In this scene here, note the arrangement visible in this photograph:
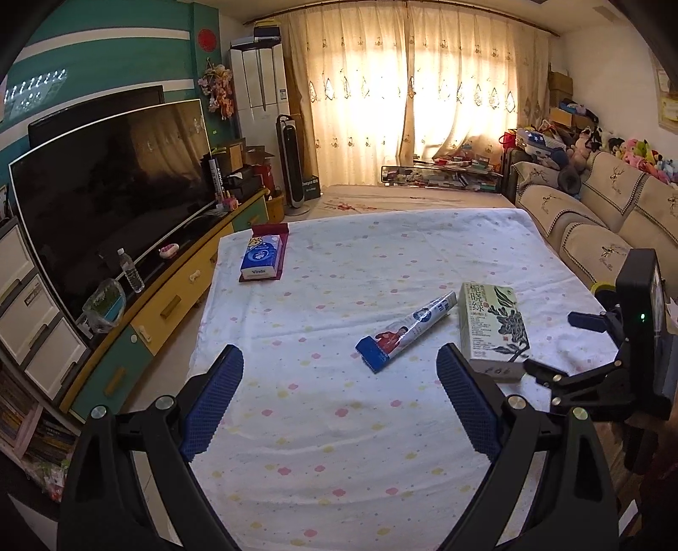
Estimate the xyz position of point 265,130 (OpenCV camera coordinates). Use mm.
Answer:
(-662, -1392, 2088)

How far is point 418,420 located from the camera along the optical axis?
19.6 cm

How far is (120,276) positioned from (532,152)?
123.20 inches

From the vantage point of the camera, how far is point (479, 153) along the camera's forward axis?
2.275 metres

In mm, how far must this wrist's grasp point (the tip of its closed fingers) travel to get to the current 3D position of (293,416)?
126

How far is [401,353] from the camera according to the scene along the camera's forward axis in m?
0.258

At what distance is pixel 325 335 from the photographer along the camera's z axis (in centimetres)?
28.7

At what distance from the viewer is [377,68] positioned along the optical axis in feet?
6.497

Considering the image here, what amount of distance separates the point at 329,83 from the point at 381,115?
2.133 feet

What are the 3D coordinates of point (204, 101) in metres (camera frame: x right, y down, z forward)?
(-1.112, -1.508, 1.613)

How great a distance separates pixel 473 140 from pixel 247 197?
92.08 inches

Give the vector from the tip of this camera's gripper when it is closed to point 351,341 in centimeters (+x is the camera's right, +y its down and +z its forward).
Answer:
(1.7, 3.3, 14.7)

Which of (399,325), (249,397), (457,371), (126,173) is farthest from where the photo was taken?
(126,173)

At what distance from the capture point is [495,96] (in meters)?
1.832

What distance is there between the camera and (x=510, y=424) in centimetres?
5.6

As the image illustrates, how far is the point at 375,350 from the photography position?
25.3 cm

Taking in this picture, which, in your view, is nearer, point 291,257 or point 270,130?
point 291,257

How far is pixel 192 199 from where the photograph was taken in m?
1.567

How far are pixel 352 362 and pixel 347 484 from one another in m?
0.125

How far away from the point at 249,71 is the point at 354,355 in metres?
2.582

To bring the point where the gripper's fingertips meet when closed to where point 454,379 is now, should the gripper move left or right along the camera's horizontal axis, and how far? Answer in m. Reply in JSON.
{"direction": "right", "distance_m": 0.047}

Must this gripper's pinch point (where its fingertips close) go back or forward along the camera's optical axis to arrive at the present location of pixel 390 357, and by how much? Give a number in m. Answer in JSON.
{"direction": "forward", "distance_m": 0.113}

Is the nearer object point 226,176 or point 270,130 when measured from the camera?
point 226,176

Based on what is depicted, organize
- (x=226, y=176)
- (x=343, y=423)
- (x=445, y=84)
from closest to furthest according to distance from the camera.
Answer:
(x=343, y=423) → (x=226, y=176) → (x=445, y=84)

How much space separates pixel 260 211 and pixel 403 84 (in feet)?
6.312

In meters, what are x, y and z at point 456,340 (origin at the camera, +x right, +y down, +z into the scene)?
(0.133, 0.067, 0.262)

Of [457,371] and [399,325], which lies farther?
[399,325]
